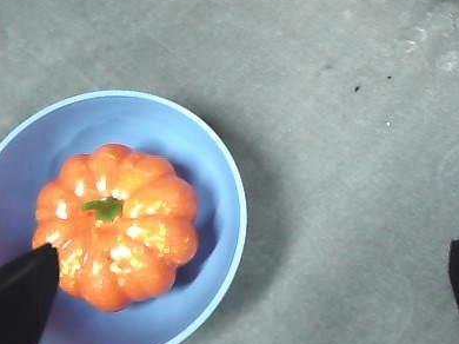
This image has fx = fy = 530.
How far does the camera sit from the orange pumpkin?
Depth: 25.5cm.
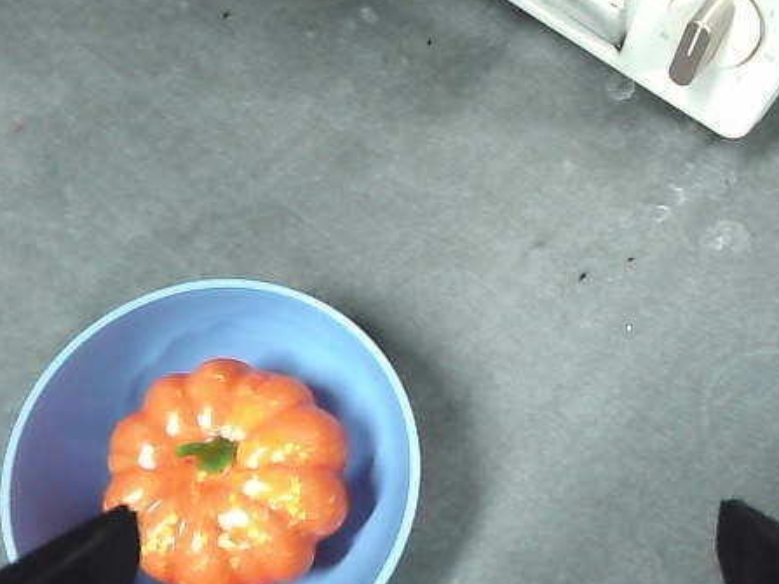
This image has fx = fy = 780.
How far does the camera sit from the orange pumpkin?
Depth: 25.5cm.
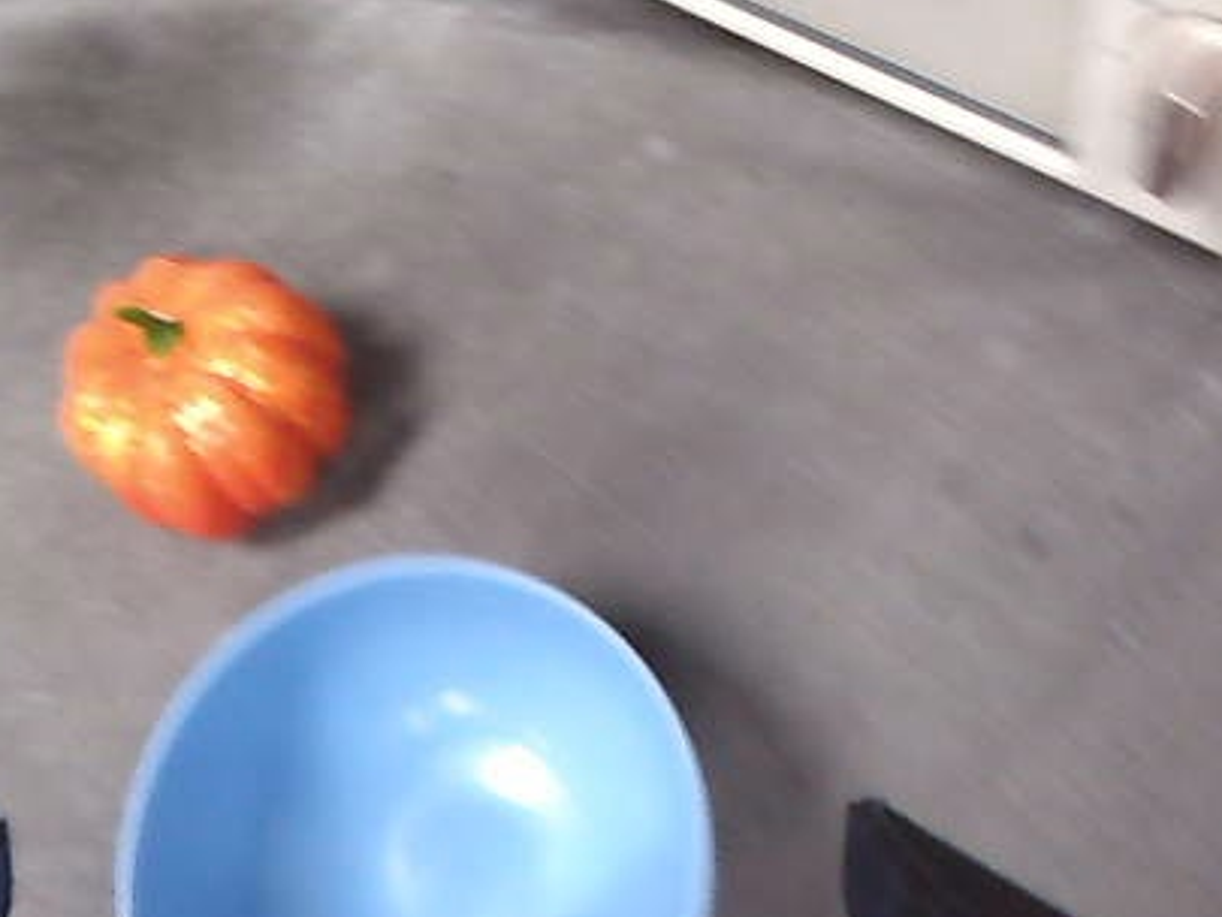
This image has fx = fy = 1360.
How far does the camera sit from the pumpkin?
Depth: 37.7cm.
